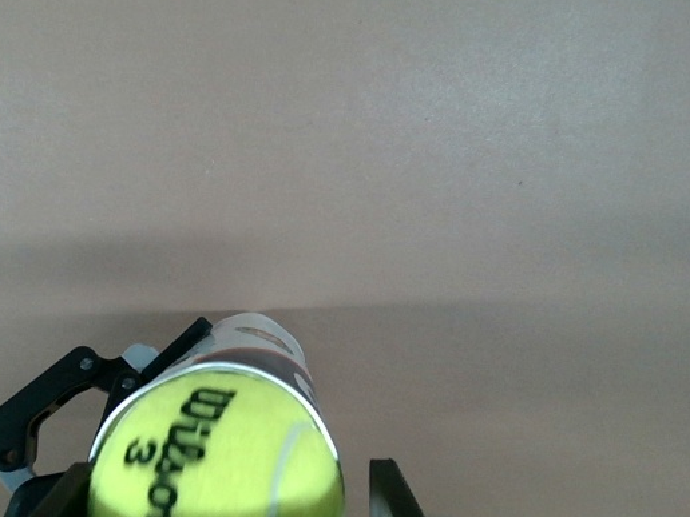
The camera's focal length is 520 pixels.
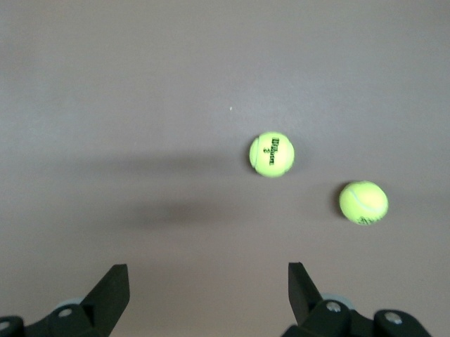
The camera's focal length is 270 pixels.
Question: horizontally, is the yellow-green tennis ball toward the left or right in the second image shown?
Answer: right

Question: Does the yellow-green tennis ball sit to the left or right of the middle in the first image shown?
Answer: left

